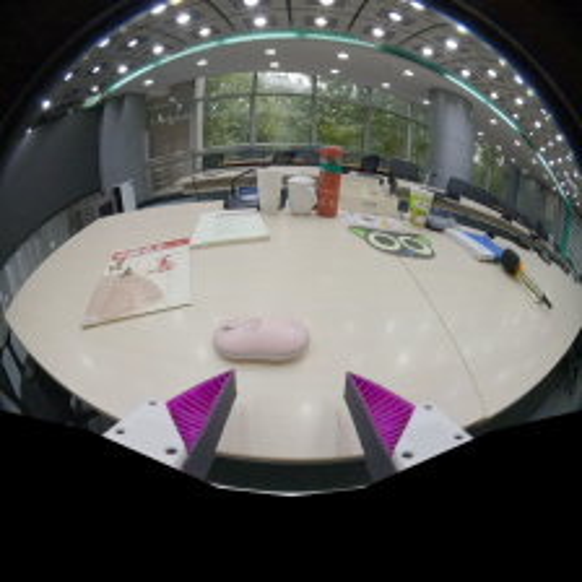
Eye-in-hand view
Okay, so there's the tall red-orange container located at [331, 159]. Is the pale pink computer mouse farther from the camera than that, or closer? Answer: Closer.
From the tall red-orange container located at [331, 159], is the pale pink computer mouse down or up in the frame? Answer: Down.
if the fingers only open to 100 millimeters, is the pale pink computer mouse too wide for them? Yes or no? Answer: No.
